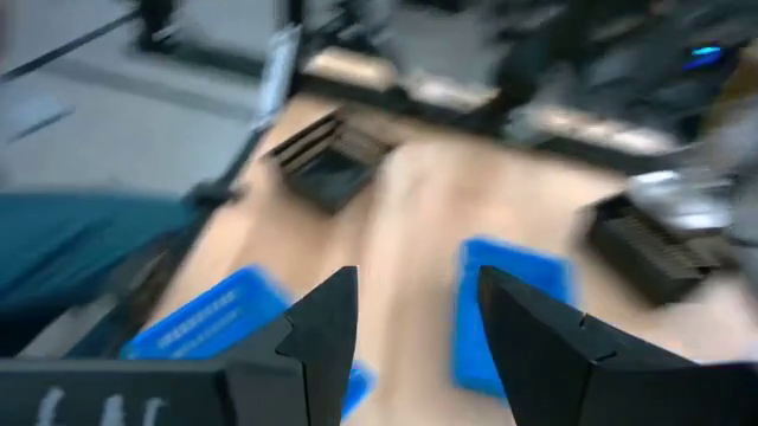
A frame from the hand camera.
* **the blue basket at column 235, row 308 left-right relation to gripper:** Left.
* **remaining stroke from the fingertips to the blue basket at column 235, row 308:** 20.3 centimetres.
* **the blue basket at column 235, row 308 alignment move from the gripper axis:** Left by 14.5 centimetres; down by 14.8 centimetres.
